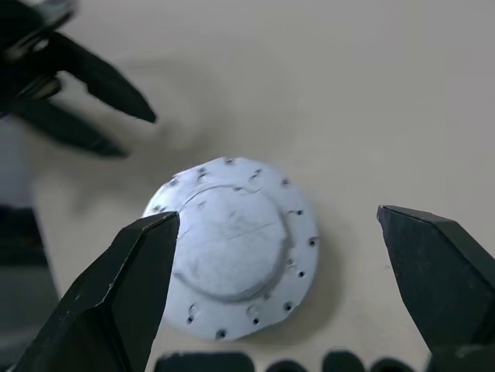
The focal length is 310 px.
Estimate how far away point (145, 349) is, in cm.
7.0
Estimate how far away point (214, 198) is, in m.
0.160
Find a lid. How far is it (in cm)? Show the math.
Location: (232, 248)
Edge pixels: (217, 158), (253, 332)
Apparent span = √((253 - 217)² + (332 - 158)²) = 178 px
Physical span ≈ 9.2 cm
Distance = focal length · physical span / apparent span = 310 · 9.2 / 178 = 16.0 cm
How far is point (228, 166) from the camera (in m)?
0.170
